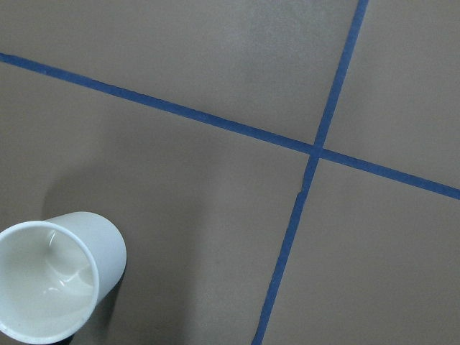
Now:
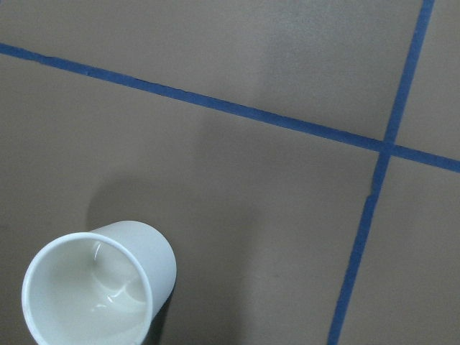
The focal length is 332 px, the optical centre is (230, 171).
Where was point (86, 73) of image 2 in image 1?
[44, 72]
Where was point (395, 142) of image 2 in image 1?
[324, 146]
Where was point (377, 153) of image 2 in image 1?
[308, 155]
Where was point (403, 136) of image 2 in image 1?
[331, 141]
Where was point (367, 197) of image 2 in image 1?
[298, 194]
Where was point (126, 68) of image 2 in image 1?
[83, 69]
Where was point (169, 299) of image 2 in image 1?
[119, 284]
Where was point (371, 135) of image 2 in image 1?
[303, 140]
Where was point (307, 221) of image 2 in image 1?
[246, 214]
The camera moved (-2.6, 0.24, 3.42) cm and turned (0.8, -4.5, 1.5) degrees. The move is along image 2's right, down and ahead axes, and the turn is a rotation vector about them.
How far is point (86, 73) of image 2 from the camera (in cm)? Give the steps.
Same point in image 1: (44, 72)
Lens distortion: small
With the camera's turn undone = (44, 72) rotated by (-0.8, 4.5, -1.5) degrees = (75, 85)
Disparity in y = 85 - 73 = 12 px
Pixels from centre = 85 - 171 = -86 px
Depth = (focal length · move down - pixels from centre · move ahead) / disparity = (332 · 0.24 - (-86) · 3.42) / 12 = (79.68 - (-294.12)) / 12 = 373.8 / 12 = 31.2 cm
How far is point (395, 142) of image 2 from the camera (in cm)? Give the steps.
Same point in image 1: (324, 146)
Lens distortion: small
With the camera's turn undone = (324, 146) rotated by (-0.8, 4.5, -1.5) degrees = (352, 147)
Disparity in x = 352 - 395 = -43 px
Pixels from centre = 352 - 230 = 122 px
Depth = (focal length · move right - pixels from centre · move ahead) / disparity = (332 · (-2.6) - 122 · 3.42) / (-43) = (-863.2 - 417.24) / (-43) = -1280.44 / (-43) = 29.8 cm
